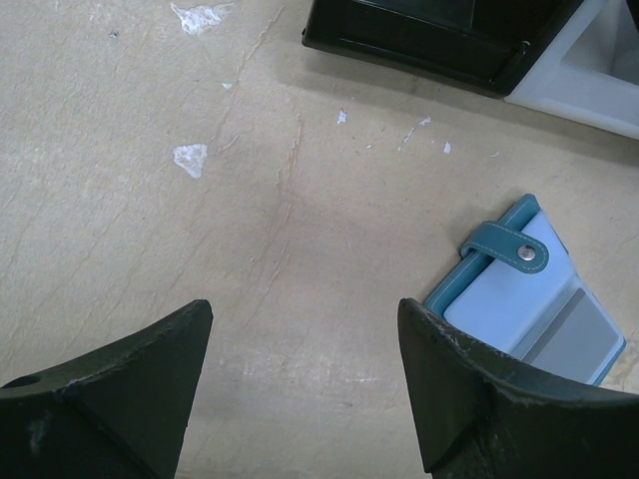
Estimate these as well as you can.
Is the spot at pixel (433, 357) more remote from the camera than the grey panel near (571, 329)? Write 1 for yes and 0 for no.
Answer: 0
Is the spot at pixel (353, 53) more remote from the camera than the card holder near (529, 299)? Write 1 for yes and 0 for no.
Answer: 0
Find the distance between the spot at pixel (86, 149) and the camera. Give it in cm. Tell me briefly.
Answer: The spot at pixel (86, 149) sits 18 centimetres from the camera.
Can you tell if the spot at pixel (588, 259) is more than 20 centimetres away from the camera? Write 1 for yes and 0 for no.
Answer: 1
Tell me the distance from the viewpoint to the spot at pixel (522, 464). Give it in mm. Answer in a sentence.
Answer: Relative to the camera, the spot at pixel (522, 464) sits at a depth of 61 millimetres.
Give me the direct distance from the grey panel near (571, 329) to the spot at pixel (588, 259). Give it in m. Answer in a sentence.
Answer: The real-world distance between the grey panel near (571, 329) and the spot at pixel (588, 259) is approximately 0.06 metres.
